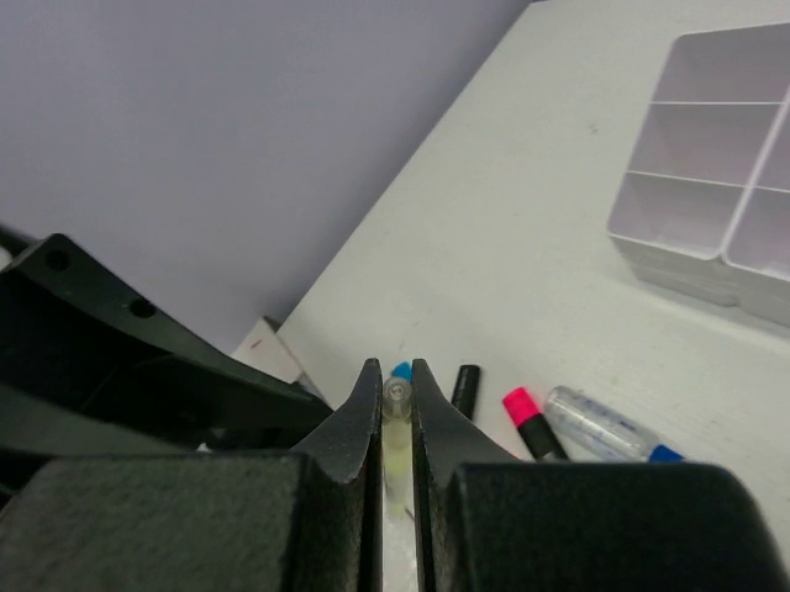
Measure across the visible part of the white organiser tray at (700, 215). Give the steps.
Actual span ≈ 19.8 cm
Opposite edges: (699, 33), (699, 296)
Span in pixels = 296 − 33 = 263 px
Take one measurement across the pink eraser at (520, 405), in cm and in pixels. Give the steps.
Actual span ≈ 2.8 cm
Opposite edges: (511, 391), (528, 418)
Span in pixels = √((528 − 511)² + (418 − 391)²) = 32 px
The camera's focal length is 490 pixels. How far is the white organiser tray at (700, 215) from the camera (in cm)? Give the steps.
Depth = focal length × actual span ÷ span in pixels = 490 × 19.8 ÷ 263 = 36.9 cm
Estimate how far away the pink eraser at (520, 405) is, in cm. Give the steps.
Depth = focal length × actual span ÷ span in pixels = 490 × 2.8 ÷ 32 = 42.9 cm
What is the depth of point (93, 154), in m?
0.61
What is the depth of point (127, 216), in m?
0.66
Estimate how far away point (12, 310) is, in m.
0.16
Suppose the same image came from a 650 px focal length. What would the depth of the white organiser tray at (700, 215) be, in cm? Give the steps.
Depth = focal length × actual span ÷ span in pixels = 650 × 19.8 ÷ 263 = 48.9 cm
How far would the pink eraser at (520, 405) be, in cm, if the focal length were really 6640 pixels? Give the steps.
Depth = focal length × actual span ÷ span in pixels = 6640 × 2.8 ÷ 32 = 581.0 cm
